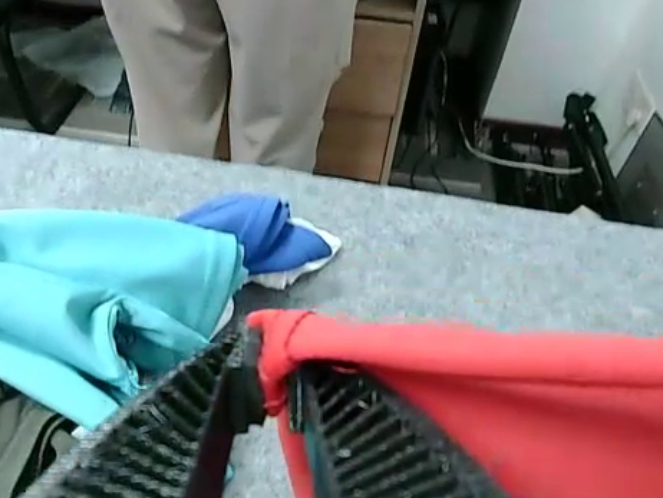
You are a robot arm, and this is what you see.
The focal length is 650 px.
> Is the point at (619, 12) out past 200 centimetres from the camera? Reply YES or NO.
NO
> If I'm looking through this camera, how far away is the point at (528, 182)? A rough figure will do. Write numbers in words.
One hundred forty-five centimetres
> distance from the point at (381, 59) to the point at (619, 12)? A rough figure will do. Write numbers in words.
Fifty-three centimetres
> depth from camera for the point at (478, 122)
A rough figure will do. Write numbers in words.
One hundred fifty centimetres
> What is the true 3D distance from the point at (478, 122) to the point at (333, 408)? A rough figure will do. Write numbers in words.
One hundred forty-six centimetres
